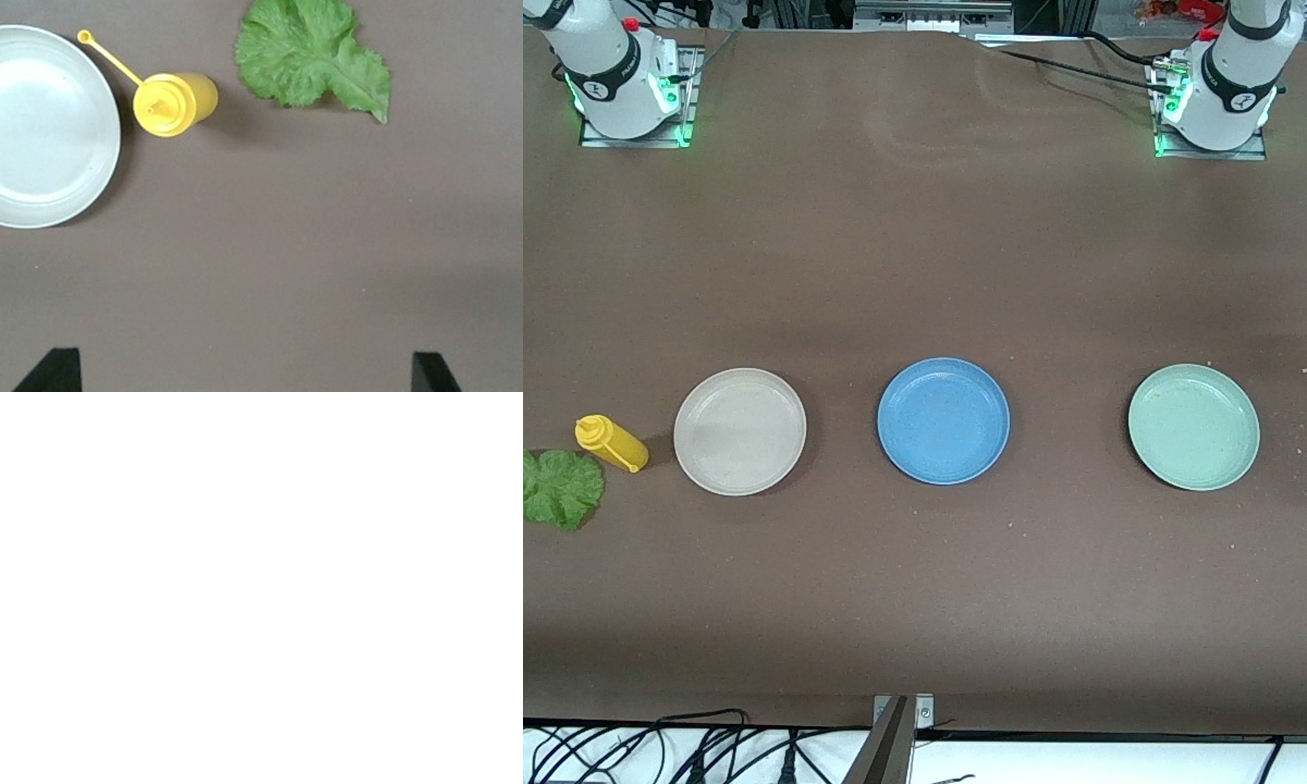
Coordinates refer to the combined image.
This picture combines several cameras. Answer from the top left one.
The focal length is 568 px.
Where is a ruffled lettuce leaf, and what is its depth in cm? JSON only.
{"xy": [307, 53], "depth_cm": 54.7}
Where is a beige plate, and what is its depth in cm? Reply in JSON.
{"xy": [19, 124], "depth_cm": 56.5}
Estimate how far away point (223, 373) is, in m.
0.607
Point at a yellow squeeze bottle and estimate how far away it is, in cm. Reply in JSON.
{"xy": [172, 102], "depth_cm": 41.5}
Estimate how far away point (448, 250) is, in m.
0.583
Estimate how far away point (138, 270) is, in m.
0.593
